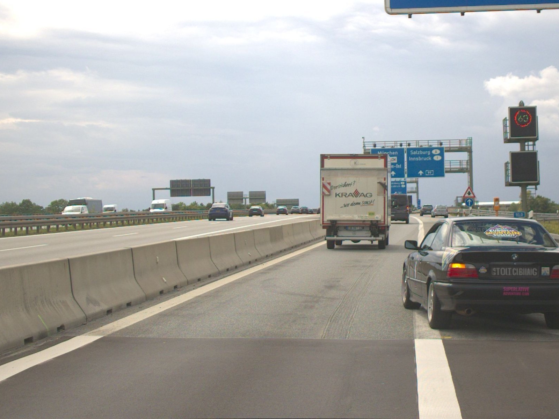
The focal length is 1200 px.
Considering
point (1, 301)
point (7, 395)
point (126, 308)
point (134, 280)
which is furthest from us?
point (134, 280)

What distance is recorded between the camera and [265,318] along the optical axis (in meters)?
15.8

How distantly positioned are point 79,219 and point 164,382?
192ft

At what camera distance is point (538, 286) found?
1309 centimetres

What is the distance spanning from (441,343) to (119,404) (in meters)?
4.89

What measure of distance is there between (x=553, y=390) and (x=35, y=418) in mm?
4153

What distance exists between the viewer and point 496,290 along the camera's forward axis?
1307 cm

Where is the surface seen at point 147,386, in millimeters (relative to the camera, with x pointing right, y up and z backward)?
(-1093, -1460, -9930)

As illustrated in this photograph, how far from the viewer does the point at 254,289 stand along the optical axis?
21041 mm

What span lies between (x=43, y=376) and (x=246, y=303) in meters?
7.81

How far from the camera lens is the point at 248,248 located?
29.4 m

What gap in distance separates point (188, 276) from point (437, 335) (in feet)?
27.4

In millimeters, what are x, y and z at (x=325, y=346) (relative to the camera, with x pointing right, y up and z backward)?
(494, -1445, -12725)

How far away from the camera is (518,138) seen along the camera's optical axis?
61.2 meters

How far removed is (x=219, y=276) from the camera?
2438cm

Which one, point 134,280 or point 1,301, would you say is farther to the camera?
point 134,280

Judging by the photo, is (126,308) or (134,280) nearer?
(126,308)

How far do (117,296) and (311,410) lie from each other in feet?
27.0

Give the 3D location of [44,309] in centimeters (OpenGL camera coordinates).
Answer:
(-266, -112, -1352)

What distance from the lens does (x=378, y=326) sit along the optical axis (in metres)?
14.8

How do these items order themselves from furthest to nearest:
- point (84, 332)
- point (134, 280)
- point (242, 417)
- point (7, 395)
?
point (134, 280) > point (84, 332) > point (7, 395) > point (242, 417)

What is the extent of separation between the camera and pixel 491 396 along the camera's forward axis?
31.4 feet

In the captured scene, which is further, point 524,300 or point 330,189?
point 330,189
